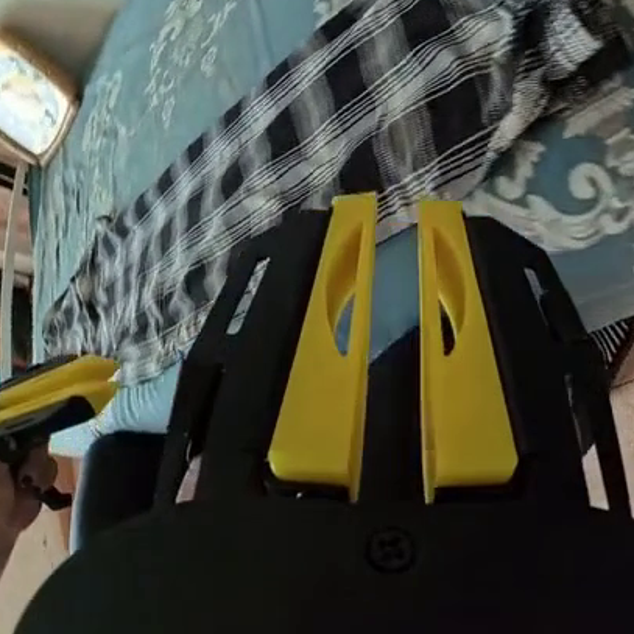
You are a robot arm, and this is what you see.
Please estimate how far the spot at pixel (172, 295) lies from the spot at pixel (580, 201). [millimeters] Answer in a sentence.
The segment joining the spot at pixel (172, 295) and the spot at pixel (580, 201) has a length of 529 mm.
please estimate depth for the spot at pixel (193, 181)
[millimeters] Answer in a sentence.
In this image, the depth of the spot at pixel (193, 181) is roughly 590 mm.
How much more distant than the spot at pixel (172, 295) is the spot at pixel (10, 165), in millimeters? Answer in a sentence.
The depth of the spot at pixel (10, 165) exceeds that of the spot at pixel (172, 295) by 993 mm.
